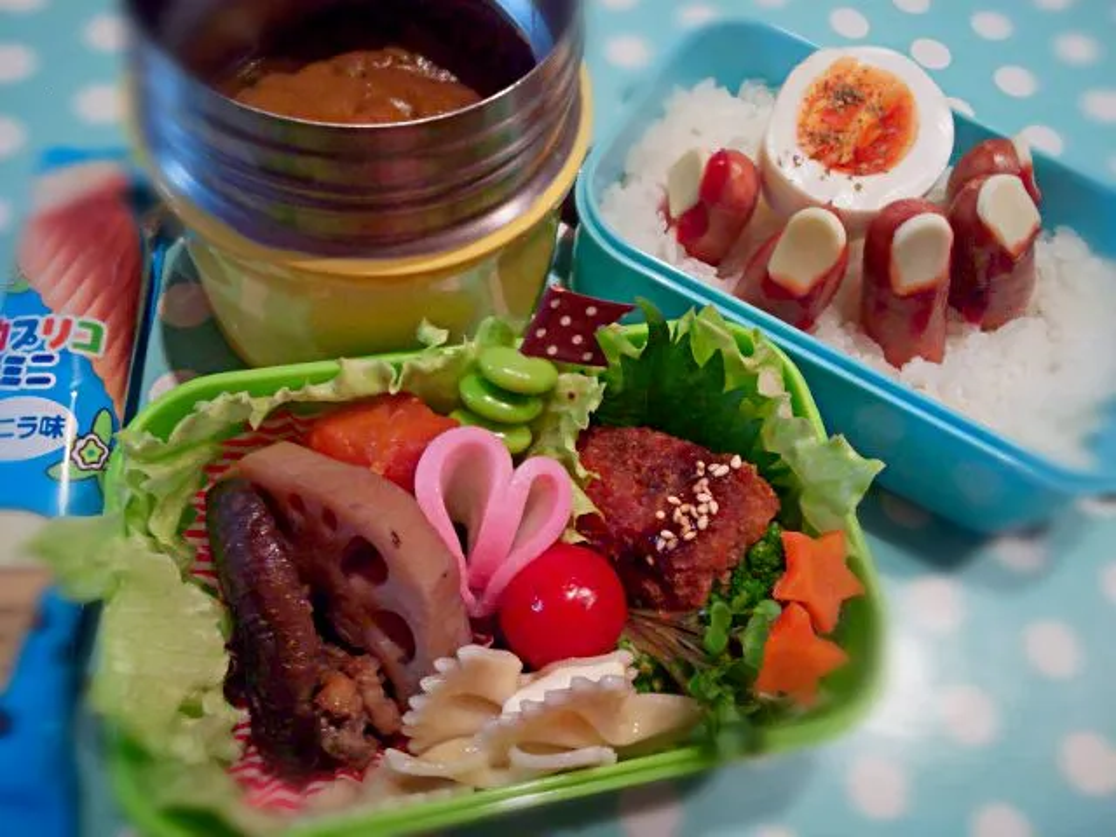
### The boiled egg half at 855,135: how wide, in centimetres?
4.6 centimetres

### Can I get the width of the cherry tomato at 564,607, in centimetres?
Close to 2.7 centimetres.

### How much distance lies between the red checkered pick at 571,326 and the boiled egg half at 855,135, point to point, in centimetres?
Best guess: 12.3 centimetres.

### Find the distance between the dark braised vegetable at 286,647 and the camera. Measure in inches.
12.4 inches or so.

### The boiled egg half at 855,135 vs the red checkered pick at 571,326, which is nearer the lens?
Closer: the red checkered pick

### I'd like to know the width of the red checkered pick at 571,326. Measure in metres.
Something like 0.026 metres.

